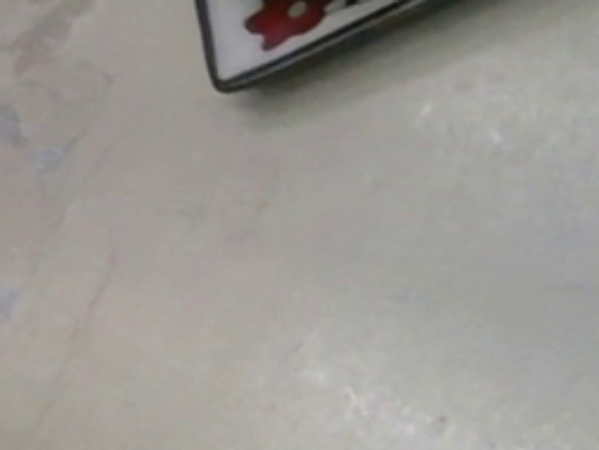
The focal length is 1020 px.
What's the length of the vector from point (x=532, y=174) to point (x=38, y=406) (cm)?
The direct distance between point (x=532, y=174) and point (x=38, y=406) works out to 21.5 cm.
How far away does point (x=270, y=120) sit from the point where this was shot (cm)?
The distance between the lens and point (x=270, y=120) is 40.8 cm.
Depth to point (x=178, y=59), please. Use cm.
The estimated depth of point (x=178, y=59) from the camera is 44.5 cm.
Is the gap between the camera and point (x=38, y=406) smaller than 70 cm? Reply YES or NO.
YES
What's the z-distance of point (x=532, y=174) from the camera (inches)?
Point (x=532, y=174) appears at a camera distance of 13.8 in.
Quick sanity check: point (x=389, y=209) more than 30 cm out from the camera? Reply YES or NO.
YES
